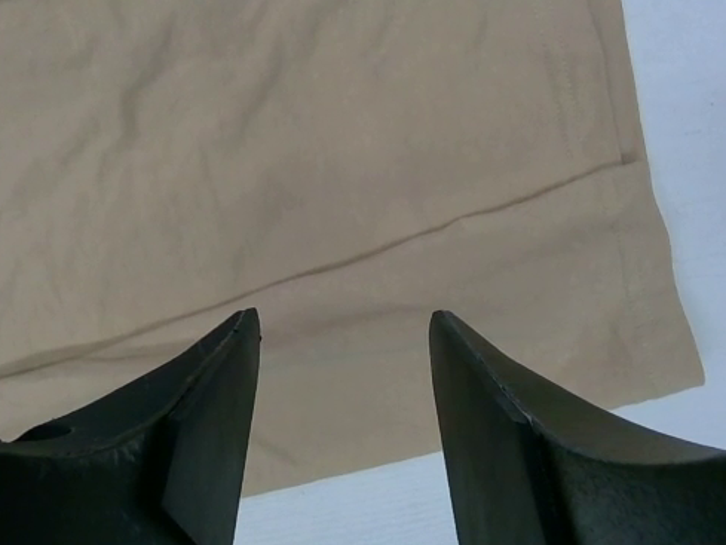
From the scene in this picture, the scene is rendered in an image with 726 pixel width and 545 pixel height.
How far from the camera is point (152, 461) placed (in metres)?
0.070

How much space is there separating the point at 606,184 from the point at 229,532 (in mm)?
220

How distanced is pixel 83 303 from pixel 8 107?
9.5cm

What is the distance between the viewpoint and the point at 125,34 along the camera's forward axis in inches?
9.70

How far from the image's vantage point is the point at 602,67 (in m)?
0.250

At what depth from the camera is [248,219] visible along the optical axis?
0.875ft

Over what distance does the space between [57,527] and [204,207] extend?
22.3 cm

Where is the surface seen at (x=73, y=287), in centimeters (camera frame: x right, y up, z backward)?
(-13.8, -0.7, -27.4)

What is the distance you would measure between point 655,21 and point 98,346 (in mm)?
293

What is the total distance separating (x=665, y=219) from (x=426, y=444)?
156 millimetres

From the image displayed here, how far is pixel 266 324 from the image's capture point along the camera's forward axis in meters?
0.279

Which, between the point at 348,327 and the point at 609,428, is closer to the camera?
the point at 609,428

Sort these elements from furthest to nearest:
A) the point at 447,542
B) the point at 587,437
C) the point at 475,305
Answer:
the point at 447,542 → the point at 475,305 → the point at 587,437

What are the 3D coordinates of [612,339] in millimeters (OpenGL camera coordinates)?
(118, -32, -279)

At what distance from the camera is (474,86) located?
0.252 m

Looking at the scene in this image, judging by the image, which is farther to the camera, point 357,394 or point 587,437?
point 357,394

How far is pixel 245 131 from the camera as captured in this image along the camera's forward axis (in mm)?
257

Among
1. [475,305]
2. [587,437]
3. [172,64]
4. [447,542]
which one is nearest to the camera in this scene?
[587,437]

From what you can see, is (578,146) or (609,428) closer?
(609,428)

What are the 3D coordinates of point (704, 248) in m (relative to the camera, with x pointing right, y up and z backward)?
(0.157, 0.011, -0.271)

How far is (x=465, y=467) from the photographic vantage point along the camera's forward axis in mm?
107

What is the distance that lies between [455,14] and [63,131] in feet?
0.593

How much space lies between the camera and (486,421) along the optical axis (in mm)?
91
